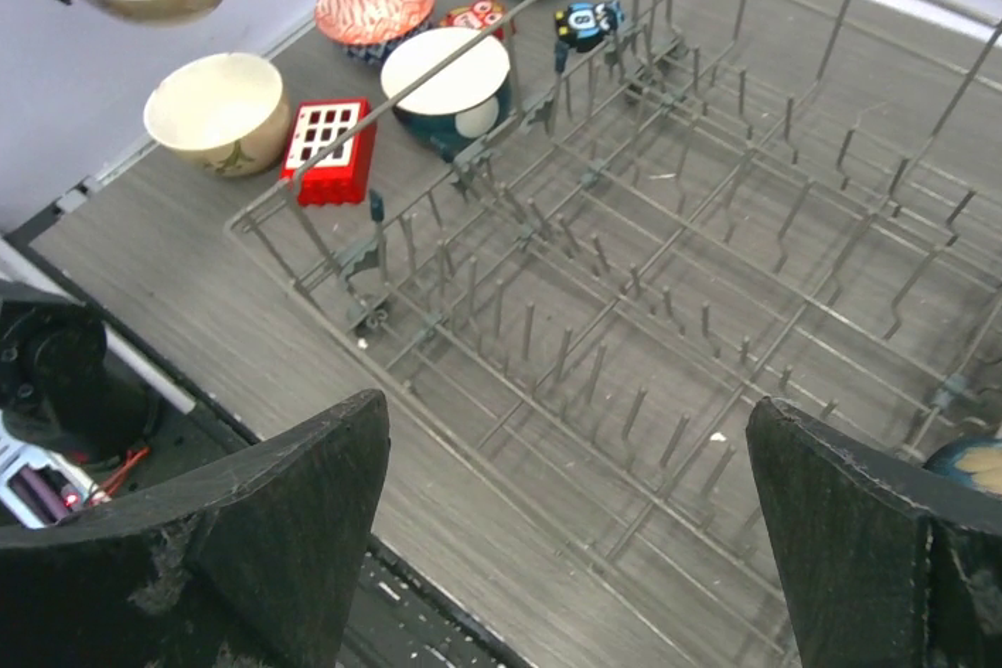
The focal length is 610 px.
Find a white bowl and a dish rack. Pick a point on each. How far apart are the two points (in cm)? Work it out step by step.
White bowl: at (218, 108), depth ≈ 54.4 cm
Dish rack: at (718, 237), depth ≈ 51.2 cm
Offset in the image plane ≈ 45.7 cm
Depth offset = 54.4 − 51.2 = 3.2 cm
Straight-line distance = √(offset in the image plane² + depth offset²) = √(45.7² + 3.2²) = 45.8 cm
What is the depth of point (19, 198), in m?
0.594
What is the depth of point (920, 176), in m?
0.531
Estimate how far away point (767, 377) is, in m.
0.453
